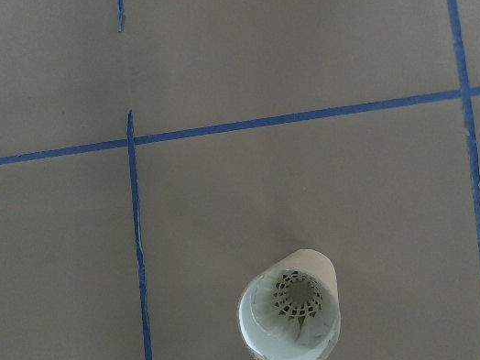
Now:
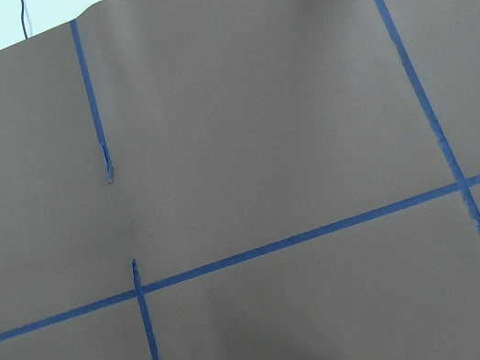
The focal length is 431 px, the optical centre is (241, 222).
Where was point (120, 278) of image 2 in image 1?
[114, 127]
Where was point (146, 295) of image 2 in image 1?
[136, 146]
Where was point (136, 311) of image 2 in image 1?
[125, 160]
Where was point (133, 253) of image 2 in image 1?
[130, 104]
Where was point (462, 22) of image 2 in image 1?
out of view
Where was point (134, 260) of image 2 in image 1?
[130, 111]
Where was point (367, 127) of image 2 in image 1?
[386, 16]
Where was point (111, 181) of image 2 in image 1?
[121, 29]
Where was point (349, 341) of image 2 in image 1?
[315, 222]
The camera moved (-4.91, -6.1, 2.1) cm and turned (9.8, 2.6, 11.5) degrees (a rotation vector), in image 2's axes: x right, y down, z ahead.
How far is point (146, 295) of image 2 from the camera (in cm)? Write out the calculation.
Match in image 1: (136, 146)
Lens distortion: small
With the camera's turn undone = (136, 146) rotated by (-9.8, -2.6, -11.5) degrees = (111, 244)
Disparity in y = 244 − 295 = -51 px
Pixels from centre = 244 − 222 = 22 px
Depth = (focal length × move down − pixels from centre × move ahead) ÷ disparity = (431 × (-6.1) − 22 × 2.1) ÷ (-51) = (-2629.1 − 46.2) ÷ (-51) = -2675.3 ÷ (-51) = 52.5 cm
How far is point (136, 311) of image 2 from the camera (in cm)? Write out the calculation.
Match in image 1: (125, 160)
Lens distortion: small
With the camera's turn undone = (125, 160) rotated by (-9.8, -2.6, -11.5) degrees = (102, 260)
Disparity in y = 260 − 311 = -51 px
Pixels from centre = 260 − 222 = 38 px
Depth = (focal length × move down − pixels from centre × move ahead) ÷ disparity = (431 × (-6.1) − 38 × 2.1) ÷ (-51) = (-2629.1 − 79.8) ÷ (-51) = -2708.9 ÷ (-51) = 53.1 cm
